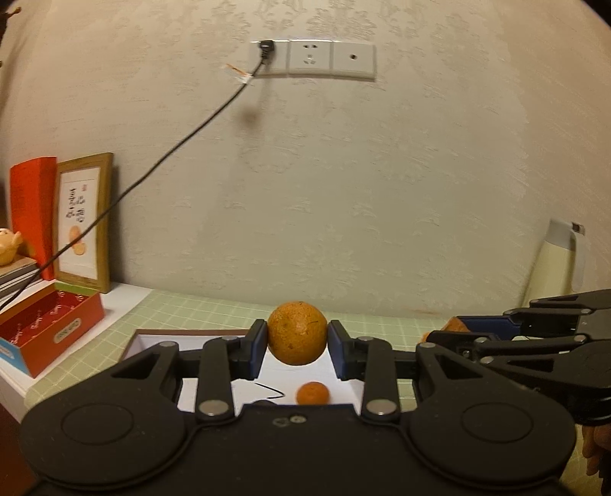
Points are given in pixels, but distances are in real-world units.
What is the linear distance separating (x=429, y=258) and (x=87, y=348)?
2.254ft

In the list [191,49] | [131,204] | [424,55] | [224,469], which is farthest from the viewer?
[131,204]

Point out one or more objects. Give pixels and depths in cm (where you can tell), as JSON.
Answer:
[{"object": "red carton", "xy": [50, 324]}, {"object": "cream jug", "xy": [555, 263]}, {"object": "wall socket", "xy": [311, 59], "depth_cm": 46.6}, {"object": "black cable", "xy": [152, 168]}, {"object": "small tangerine", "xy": [312, 393], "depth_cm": 31.7}]

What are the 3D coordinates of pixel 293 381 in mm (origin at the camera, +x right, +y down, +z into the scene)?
(-10, 176, 381)

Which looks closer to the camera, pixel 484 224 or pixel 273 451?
pixel 273 451

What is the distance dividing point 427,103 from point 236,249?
1.674 feet

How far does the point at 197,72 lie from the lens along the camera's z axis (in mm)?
501

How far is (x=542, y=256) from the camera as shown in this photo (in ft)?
1.477

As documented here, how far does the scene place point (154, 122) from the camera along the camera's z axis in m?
0.543

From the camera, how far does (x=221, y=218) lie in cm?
59.1

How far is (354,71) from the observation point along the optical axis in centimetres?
46.7

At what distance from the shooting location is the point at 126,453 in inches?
1.52

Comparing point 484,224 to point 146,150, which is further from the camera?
point 146,150

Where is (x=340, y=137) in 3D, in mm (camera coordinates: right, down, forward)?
(78, -237, 516)

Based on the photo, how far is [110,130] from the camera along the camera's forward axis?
558 millimetres

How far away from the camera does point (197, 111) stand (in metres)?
0.529

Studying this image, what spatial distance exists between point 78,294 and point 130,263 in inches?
7.49

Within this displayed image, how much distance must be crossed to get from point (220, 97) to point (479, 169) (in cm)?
56.7
